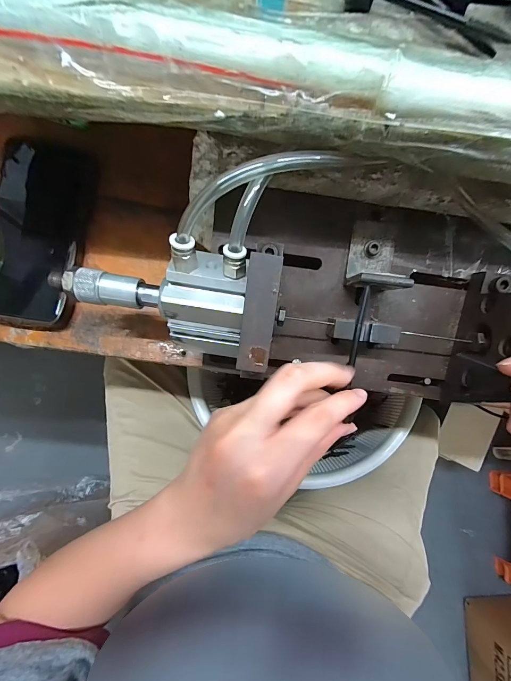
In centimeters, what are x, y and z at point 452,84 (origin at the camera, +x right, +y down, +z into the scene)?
(9.4, -11.8, 15.3)

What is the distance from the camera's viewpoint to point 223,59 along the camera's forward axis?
0.528 ft

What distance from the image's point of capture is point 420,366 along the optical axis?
0.252 m

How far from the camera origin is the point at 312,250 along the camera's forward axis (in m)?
0.250

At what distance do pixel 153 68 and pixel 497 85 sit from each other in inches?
6.45

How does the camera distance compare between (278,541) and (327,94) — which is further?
(278,541)

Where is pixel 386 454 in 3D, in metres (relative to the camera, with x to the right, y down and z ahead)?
(0.201, 0.177, 0.427)

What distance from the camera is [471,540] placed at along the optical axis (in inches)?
35.47

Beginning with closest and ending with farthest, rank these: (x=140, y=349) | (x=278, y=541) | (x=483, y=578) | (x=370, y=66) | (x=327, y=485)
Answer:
(x=370, y=66)
(x=140, y=349)
(x=278, y=541)
(x=327, y=485)
(x=483, y=578)

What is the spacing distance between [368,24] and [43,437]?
4.059ft

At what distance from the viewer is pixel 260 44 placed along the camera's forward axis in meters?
0.155

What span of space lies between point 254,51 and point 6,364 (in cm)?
116.4

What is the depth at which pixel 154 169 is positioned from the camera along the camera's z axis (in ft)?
1.090

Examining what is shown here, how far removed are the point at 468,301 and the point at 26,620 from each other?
1.322ft

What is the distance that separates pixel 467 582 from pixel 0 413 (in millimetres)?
1621

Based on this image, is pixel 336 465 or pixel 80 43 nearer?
pixel 80 43

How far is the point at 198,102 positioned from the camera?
0.560 feet

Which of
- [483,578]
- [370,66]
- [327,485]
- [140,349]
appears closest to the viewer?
[370,66]

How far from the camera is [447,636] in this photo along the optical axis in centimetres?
90.6

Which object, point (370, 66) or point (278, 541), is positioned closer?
point (370, 66)

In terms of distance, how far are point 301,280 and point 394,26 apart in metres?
0.143

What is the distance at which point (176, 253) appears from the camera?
19.2 centimetres

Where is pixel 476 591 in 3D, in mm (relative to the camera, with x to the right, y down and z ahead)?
(741, 845, 863)
